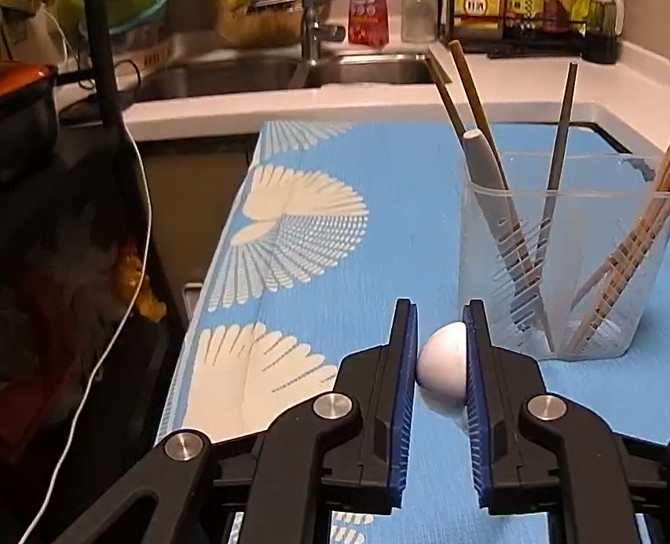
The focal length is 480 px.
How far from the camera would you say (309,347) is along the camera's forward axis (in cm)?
38.2

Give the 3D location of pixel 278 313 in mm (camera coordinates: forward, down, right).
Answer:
(415, 36, -49)

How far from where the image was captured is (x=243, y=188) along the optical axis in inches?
23.88

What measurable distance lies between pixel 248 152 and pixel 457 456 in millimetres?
605

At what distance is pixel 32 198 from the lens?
21.40 inches

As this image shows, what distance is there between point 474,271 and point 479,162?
0.08 meters

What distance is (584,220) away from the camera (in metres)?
0.27

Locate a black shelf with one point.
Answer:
[28, 189]

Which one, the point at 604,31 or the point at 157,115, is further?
the point at 604,31

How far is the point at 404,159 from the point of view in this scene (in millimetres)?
622

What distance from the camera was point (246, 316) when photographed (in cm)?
41.6

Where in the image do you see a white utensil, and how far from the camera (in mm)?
(445, 361), 113 mm

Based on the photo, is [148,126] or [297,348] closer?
[297,348]

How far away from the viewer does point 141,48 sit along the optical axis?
103.5 centimetres

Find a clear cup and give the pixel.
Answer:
(571, 255)

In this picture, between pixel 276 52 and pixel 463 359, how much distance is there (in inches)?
46.02

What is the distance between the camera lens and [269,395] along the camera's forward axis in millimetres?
345

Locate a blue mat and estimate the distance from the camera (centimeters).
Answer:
[363,279], 44.8 centimeters

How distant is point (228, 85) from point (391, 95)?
565 millimetres

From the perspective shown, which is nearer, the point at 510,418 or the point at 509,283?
the point at 510,418

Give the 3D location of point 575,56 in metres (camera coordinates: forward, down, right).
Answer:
(0.955, -0.504, 0.558)
